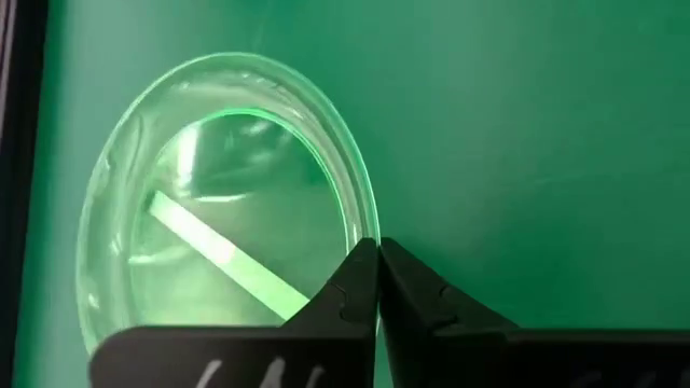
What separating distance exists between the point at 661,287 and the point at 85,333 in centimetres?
22.5

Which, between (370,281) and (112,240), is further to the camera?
(112,240)

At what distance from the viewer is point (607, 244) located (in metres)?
0.086

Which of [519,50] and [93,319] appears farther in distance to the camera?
[93,319]

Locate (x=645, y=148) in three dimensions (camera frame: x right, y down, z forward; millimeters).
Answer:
(73, -12, 85)

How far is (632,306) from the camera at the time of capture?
82mm

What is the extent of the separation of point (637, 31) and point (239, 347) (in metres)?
0.116

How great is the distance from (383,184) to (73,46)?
0.735 feet

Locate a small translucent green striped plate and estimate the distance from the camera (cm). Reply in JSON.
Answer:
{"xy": [217, 248], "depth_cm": 14.1}

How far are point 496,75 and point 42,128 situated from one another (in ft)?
0.860

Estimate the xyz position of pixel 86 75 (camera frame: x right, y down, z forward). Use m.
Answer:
(-0.153, -0.071, 0.202)

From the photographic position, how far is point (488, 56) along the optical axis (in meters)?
0.104

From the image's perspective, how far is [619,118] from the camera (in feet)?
0.289

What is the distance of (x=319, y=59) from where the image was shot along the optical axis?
0.131m

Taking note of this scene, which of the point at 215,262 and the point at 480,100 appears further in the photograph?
the point at 215,262

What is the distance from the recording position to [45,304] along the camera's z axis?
0.629 feet

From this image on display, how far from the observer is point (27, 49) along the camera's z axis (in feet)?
0.732

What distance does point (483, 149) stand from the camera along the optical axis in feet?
0.334
